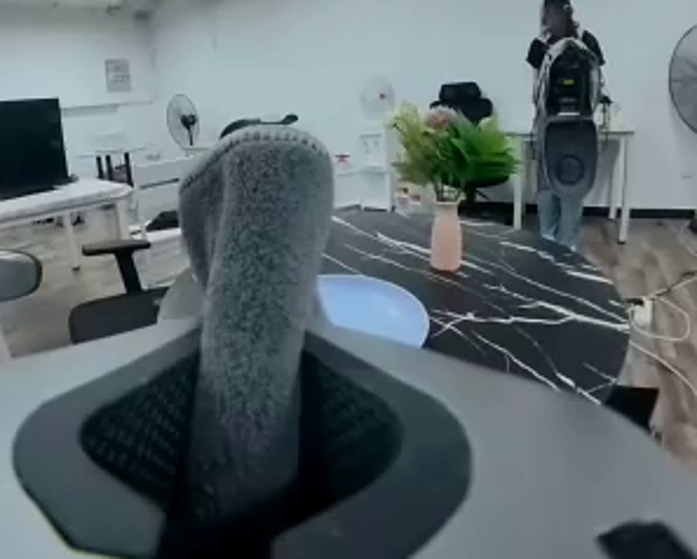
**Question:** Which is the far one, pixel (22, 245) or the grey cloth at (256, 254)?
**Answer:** pixel (22, 245)

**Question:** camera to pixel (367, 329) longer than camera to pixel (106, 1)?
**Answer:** No.

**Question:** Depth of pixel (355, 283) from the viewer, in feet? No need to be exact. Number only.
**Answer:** 2

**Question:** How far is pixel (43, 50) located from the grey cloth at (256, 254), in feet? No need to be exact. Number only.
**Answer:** 18

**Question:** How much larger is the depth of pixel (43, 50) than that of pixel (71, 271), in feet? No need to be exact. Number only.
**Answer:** 2

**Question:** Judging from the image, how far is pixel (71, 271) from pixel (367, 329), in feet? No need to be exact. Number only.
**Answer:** 9

